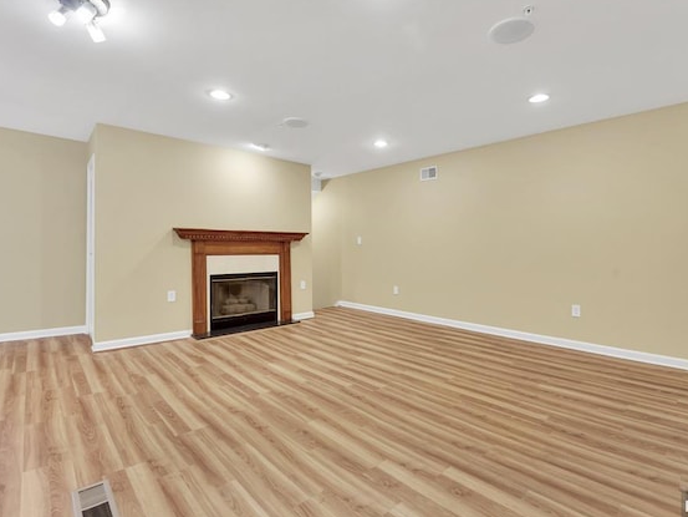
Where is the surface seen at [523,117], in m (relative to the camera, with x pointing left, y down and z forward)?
(-1.93, -1.51, 3.58)

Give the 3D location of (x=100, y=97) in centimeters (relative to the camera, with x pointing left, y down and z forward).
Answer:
(224, -148, 330)

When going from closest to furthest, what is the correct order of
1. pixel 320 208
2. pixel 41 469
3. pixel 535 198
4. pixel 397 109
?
pixel 41 469 < pixel 397 109 < pixel 535 198 < pixel 320 208

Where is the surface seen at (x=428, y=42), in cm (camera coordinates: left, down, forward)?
(-58, -146, 231)

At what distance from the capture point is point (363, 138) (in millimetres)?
4413

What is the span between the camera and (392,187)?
5840 mm

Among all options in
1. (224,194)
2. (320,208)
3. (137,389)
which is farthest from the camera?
(320,208)

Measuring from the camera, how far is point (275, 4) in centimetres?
199

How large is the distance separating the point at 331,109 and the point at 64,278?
409cm

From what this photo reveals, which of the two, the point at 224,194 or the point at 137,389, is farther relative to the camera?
the point at 224,194

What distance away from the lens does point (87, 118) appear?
3879mm

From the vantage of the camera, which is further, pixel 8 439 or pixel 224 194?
pixel 224 194

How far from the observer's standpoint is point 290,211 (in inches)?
217

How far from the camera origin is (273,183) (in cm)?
533

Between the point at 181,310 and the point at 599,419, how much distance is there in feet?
14.5

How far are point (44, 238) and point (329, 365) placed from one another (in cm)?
403

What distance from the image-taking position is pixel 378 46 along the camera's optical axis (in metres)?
2.36

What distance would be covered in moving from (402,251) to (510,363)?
2723 millimetres

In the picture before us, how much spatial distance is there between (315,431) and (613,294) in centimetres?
342

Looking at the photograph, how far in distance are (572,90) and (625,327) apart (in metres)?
2.44

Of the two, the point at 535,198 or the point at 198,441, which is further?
the point at 535,198

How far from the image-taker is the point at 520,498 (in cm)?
151

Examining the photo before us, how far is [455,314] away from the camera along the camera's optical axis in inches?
194
